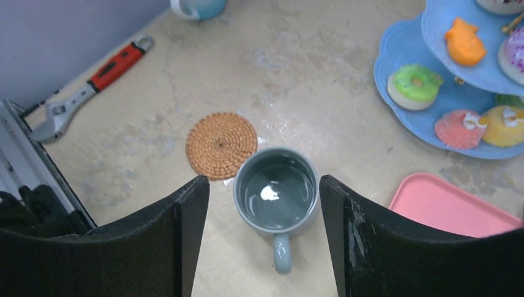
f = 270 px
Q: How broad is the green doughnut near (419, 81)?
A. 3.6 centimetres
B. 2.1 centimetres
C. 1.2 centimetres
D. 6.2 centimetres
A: D
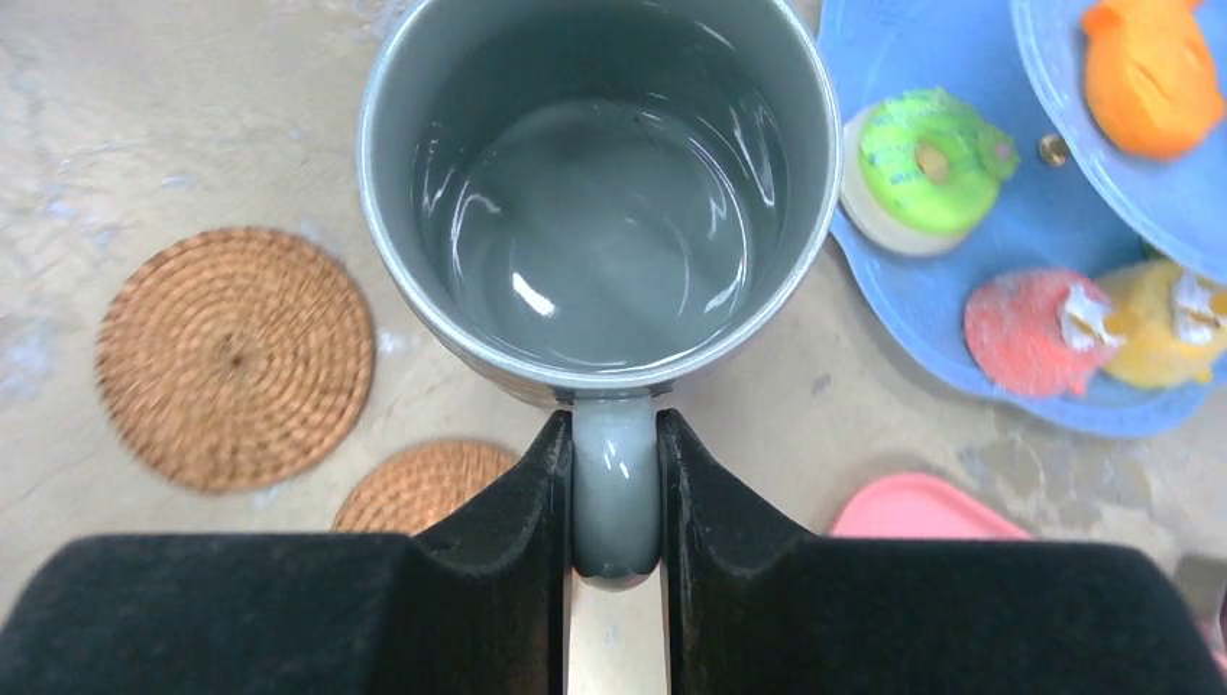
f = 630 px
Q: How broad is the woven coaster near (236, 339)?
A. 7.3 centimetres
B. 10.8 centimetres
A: B
